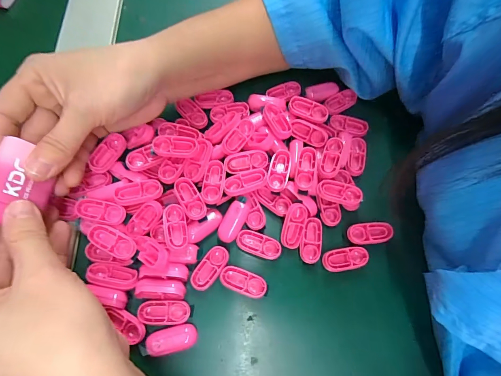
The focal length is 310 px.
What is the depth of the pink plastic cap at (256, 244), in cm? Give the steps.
Edge pixels: (237, 236), (281, 253)
Real size: about 3.5 cm
Apparent size = sqrt((281 - 237)^2 + (253 - 236)^2) = 47 px
Depth = focal length * real size / apparent size = 310 * 3.5 / 47 = 23.1 cm
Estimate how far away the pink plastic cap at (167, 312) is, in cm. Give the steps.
Edge pixels: (137, 312), (191, 312)
Real size: about 3.7 cm
Apparent size = 191 - 137 = 54 px
Depth = focal length * real size / apparent size = 310 * 3.7 / 54 = 21.2 cm
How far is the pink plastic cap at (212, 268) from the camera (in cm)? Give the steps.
Edge pixels: (225, 247), (194, 289)
Real size: about 3.7 cm
Apparent size = sqrt((225 - 194)^2 + (289 - 247)^2) = 52 px
Depth = focal length * real size / apparent size = 310 * 3.7 / 52 = 22.1 cm
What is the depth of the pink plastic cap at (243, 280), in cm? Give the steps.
Edge pixels: (220, 273), (266, 291)
Real size: about 3.6 cm
Apparent size = sqrt((266 - 220)^2 + (291 - 273)^2) = 49 px
Depth = focal length * real size / apparent size = 310 * 3.6 / 49 = 22.8 cm
